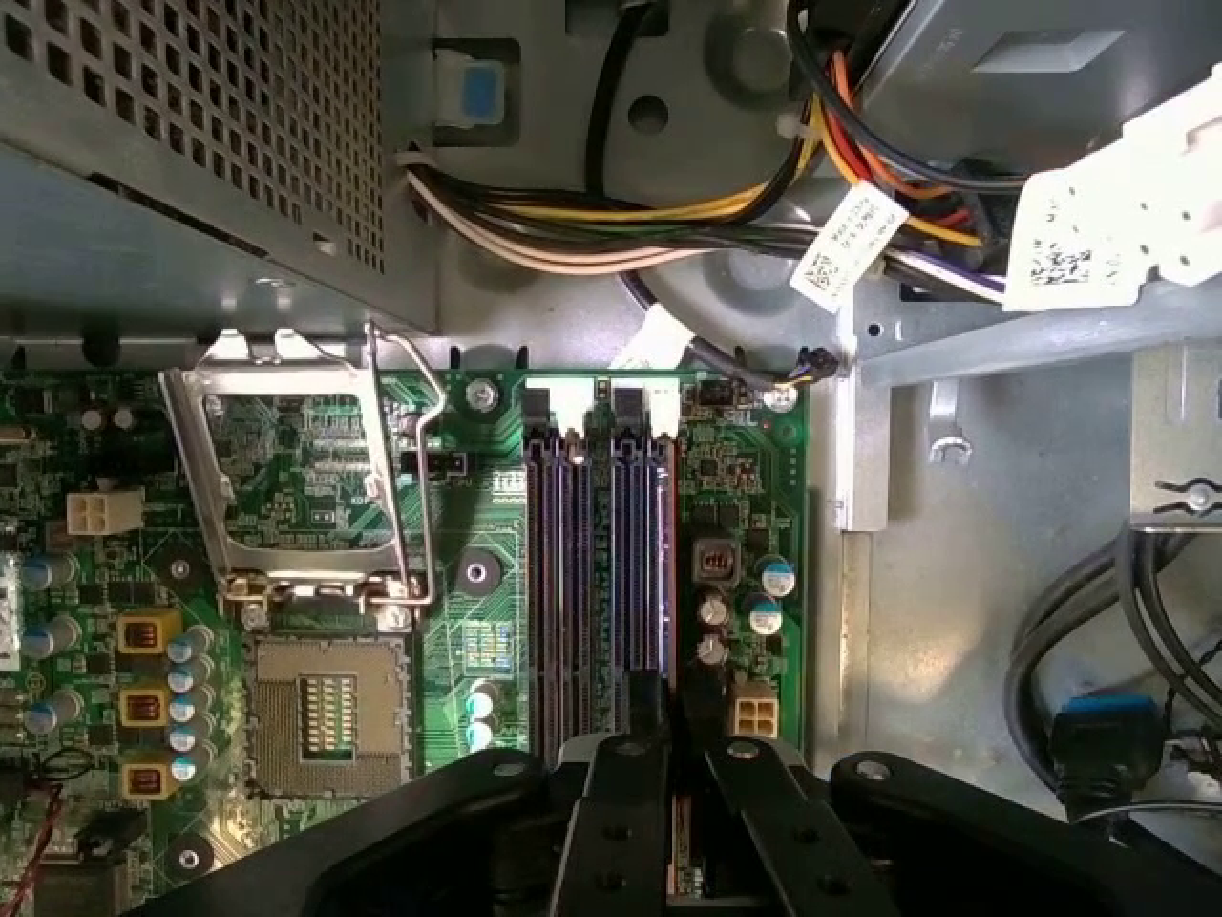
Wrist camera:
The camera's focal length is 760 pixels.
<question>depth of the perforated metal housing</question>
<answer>Roughly 8.7 cm from the viewpoint.</answer>
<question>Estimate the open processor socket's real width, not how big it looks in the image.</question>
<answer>About 4.1 cm, judging by the image.</answer>
